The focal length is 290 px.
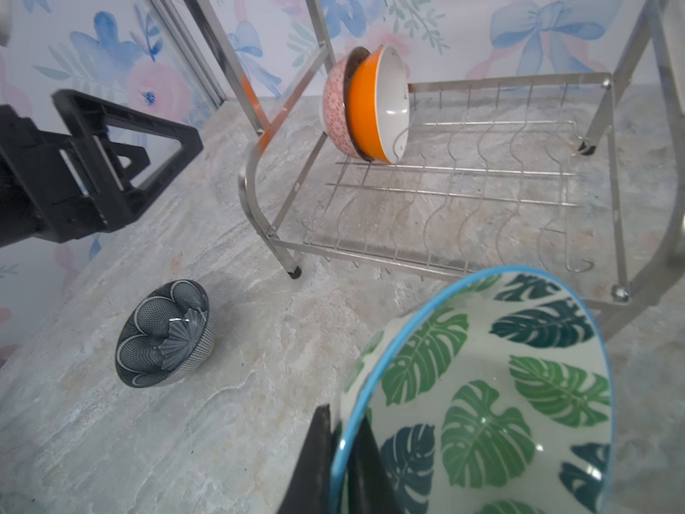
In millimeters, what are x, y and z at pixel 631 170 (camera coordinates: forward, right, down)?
(324, 324, -90)

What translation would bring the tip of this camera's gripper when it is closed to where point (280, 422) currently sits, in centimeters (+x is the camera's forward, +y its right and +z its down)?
(19.4, -6.1, 10.6)

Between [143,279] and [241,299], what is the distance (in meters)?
0.194

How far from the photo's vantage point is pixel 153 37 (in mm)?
602

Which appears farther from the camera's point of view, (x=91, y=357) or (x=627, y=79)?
(x=91, y=357)

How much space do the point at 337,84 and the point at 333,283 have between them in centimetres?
21.0

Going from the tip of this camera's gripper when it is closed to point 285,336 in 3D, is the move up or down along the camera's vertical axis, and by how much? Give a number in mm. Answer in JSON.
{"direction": "down", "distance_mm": 37}

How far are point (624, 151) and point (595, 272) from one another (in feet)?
0.541

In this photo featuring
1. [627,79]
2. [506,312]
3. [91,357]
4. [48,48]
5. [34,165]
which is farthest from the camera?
[48,48]

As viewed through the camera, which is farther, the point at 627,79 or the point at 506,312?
the point at 627,79

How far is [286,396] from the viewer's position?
30.1 centimetres

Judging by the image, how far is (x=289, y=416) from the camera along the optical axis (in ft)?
0.950

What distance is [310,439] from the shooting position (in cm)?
7.1

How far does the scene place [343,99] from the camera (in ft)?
1.003

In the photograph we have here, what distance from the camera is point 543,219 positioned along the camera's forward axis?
1.060ft

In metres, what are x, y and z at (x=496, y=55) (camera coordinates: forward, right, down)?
(0.442, 0.236, -0.290)

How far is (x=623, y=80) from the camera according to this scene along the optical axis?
28.3 centimetres

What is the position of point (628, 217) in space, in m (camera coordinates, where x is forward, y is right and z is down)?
(0.299, 0.295, -0.038)

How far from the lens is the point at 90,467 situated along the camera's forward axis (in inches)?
12.52

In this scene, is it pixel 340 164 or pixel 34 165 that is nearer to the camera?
pixel 34 165

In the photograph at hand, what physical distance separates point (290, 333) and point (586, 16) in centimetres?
53.3

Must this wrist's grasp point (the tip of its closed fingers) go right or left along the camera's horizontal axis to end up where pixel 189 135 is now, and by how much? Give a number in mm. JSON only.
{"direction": "left", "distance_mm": 107}

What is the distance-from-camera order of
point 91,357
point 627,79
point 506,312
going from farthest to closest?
point 91,357, point 627,79, point 506,312

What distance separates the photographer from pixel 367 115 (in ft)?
0.988

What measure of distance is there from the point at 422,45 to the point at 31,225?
53.4 centimetres

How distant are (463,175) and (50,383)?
24.69 inches

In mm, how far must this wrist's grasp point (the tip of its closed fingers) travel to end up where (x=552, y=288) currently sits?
89
